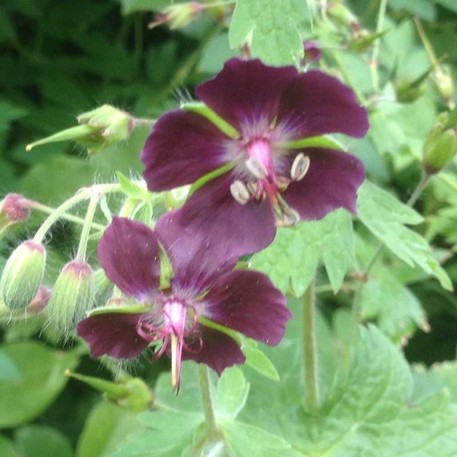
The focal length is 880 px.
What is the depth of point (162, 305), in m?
0.11
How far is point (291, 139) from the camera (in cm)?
11.3
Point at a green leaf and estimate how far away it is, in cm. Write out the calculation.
Pixel: (396, 231)
Edges: (359, 188), (451, 289)
Size in the image = sqrt((451 - 359)^2 + (289 - 188)^2) = 137 px
Real size ≈ 2.1 cm
Depth = focal length * real size / size in the image = 880 * 2.1 / 137 = 13.5 cm
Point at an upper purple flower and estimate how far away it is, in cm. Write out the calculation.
Pixel: (257, 152)
Edges: (149, 188), (365, 115)
Size in the image = sqrt((365 - 149)^2 + (188 - 115)^2) = 228 px
Real size ≈ 2.8 cm
Depth = focal length * real size / size in the image = 880 * 2.8 / 228 = 10.8 cm
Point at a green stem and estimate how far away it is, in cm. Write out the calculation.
Pixel: (310, 349)
Edges: (312, 280), (312, 411)
Size in the image = 411 - 280 = 131 px
Real size ≈ 2.3 cm
Depth = focal length * real size / size in the image = 880 * 2.3 / 131 = 15.5 cm
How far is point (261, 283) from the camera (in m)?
0.10
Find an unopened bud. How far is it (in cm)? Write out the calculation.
Pixel: (95, 129)
Edges: (27, 145), (133, 119)
Size in the image = sqrt((133 - 27)^2 + (145 - 119)^2) = 109 px
Real size ≈ 1.4 cm
Depth = focal length * real size / size in the image = 880 * 1.4 / 109 = 11.3 cm
